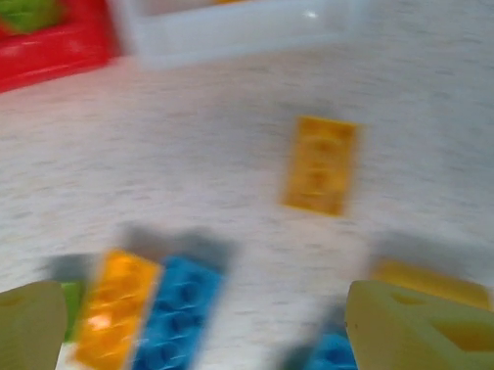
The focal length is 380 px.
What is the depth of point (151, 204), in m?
0.229
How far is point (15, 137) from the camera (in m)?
0.257
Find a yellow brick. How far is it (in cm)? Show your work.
Location: (113, 308)
Edges: (93, 368), (133, 256)
Size in pixels = √((133 − 93)² + (368 − 256)²) = 119 px
Physical size ≈ 6.3 cm
Depth = focal length × physical size / size in pixels = 380 × 6.3 / 119 = 20.1 cm
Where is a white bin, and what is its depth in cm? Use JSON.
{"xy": [170, 20], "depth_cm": 19.2}
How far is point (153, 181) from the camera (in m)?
0.231
